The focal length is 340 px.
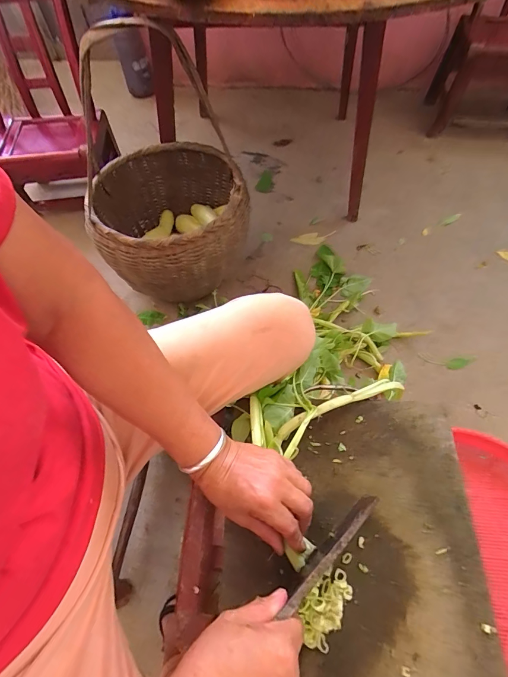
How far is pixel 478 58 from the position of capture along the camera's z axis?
53.06 inches

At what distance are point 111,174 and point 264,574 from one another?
2.917ft

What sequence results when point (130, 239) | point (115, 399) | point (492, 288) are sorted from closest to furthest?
point (115, 399), point (130, 239), point (492, 288)

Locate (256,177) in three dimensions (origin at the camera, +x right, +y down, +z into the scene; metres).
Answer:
(0.007, -0.611, 1.278)

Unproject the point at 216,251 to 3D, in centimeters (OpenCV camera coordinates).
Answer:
(-8.9, -20.3, 78.1)

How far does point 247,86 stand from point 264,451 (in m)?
1.734

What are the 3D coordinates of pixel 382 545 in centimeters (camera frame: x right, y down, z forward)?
(14.2, 23.1, 38.5)

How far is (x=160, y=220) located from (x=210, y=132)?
551 mm

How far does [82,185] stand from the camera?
1.010m

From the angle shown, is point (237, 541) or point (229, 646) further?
point (237, 541)

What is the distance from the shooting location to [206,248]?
0.758 meters

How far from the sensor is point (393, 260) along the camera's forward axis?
1090 millimetres

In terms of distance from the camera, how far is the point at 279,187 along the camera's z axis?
52.47 inches

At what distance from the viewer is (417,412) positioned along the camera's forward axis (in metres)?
0.452

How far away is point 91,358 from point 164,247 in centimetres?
46.6

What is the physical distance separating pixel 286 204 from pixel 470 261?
64.6 centimetres

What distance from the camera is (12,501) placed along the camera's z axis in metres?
0.222

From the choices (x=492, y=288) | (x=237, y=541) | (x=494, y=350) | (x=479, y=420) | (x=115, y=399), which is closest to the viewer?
(x=115, y=399)

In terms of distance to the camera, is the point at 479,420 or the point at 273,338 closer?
the point at 273,338

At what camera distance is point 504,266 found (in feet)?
3.614

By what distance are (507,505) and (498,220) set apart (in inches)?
37.00

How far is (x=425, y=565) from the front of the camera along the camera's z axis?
374 mm

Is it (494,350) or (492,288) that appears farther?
(492,288)
